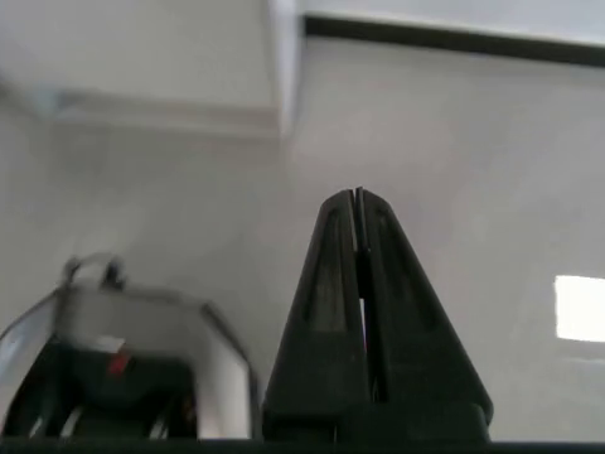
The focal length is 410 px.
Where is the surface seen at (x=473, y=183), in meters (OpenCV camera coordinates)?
(0.378, -0.097, 0.894)

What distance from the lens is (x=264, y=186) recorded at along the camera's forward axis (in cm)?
89.8

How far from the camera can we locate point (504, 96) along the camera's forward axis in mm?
931

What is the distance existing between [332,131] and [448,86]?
295 mm

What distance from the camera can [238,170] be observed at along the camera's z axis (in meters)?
0.91

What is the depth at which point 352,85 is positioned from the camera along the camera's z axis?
93.6 centimetres

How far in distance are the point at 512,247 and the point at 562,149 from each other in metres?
0.26

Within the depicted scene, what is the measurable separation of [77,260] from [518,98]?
1.04 m

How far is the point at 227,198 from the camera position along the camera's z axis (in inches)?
35.29

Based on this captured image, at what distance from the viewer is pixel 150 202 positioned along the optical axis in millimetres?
899

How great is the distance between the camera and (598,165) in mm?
899

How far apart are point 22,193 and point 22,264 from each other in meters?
0.15

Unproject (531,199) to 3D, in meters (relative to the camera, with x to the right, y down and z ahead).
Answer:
(0.508, -0.061, 0.887)

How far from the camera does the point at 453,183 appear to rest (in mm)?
894

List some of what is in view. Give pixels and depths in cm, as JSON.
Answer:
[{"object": "floor", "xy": [530, 189], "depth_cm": 89.1}]
